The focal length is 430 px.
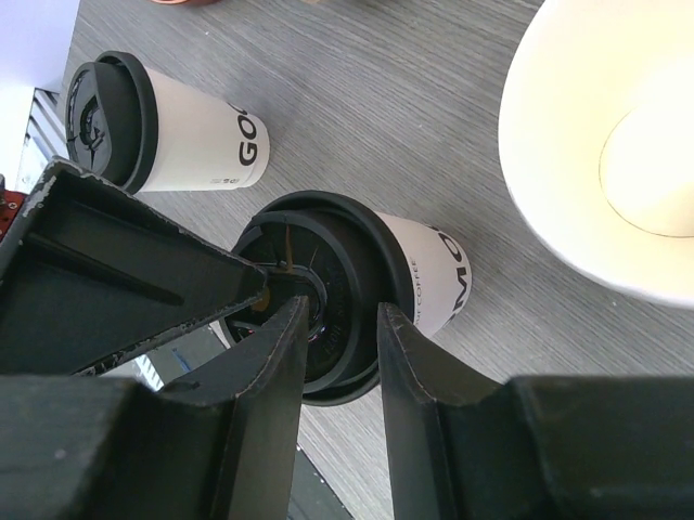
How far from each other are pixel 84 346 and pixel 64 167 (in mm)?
51

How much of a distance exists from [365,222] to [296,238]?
0.027m

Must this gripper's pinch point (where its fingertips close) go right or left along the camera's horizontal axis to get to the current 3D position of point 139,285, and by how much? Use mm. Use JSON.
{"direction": "left", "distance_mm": 64}

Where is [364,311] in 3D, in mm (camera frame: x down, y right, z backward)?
(18, 6, -145)

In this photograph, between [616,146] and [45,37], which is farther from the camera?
[45,37]

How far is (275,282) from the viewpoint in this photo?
168mm

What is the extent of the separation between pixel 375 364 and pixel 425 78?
0.603 ft

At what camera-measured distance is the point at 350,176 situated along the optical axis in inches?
11.63

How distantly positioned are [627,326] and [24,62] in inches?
30.21

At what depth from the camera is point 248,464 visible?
0.208 ft

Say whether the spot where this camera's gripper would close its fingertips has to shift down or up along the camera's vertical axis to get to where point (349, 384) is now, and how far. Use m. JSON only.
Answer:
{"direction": "down", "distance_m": 0.030}

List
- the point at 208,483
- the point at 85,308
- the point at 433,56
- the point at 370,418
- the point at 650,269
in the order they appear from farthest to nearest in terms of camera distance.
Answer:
the point at 370,418
the point at 433,56
the point at 85,308
the point at 650,269
the point at 208,483

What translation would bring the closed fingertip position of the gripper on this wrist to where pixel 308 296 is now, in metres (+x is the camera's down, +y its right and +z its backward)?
(-0.004, -0.012, -0.010)

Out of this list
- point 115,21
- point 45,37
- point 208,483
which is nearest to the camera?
point 208,483

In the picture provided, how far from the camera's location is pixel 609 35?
10.5 cm

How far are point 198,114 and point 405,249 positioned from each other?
0.628 feet

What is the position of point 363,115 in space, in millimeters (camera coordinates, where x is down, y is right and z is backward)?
(-97, 10, -286)

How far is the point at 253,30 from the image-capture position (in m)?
0.345

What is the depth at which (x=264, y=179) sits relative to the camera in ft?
1.137

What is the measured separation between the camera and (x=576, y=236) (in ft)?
0.338

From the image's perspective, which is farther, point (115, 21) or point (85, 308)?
point (115, 21)

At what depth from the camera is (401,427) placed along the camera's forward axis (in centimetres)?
8.0

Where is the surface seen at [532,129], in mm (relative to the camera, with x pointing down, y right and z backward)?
(-33, 47, -108)

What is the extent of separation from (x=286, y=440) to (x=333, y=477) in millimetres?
252

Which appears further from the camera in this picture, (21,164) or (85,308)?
(21,164)

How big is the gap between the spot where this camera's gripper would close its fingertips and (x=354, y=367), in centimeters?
2.2

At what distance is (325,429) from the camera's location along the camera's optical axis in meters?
0.321
